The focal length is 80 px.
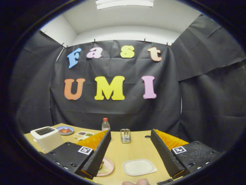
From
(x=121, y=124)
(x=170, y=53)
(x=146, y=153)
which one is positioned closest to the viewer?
(x=146, y=153)

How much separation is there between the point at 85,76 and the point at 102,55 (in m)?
0.396

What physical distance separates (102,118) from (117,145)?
0.463 meters

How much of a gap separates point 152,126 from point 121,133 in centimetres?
52.1

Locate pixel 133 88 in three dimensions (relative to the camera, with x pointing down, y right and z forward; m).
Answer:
(-0.060, 0.117, 0.958)

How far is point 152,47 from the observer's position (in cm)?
103.1

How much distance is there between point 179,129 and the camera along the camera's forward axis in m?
0.785

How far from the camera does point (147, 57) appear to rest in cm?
100.5

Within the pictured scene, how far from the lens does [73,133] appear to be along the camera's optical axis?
1.894ft

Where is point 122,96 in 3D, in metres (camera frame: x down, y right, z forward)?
(0.052, -0.005, 0.942)

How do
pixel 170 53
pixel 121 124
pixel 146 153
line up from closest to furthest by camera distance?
pixel 146 153
pixel 121 124
pixel 170 53

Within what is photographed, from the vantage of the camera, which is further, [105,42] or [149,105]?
[105,42]

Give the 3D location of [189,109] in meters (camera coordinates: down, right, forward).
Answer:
(0.223, 0.733, 0.674)

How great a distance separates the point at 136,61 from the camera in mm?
1013

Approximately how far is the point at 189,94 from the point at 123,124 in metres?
0.859

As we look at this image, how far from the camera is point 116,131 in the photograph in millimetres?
873

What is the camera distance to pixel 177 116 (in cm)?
83.2

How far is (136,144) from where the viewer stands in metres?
0.473

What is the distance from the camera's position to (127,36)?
3.568ft

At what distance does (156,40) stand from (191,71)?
86.8cm

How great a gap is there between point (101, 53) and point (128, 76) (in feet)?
1.808

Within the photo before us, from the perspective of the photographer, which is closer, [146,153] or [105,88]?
[146,153]

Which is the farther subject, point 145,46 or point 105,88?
point 145,46
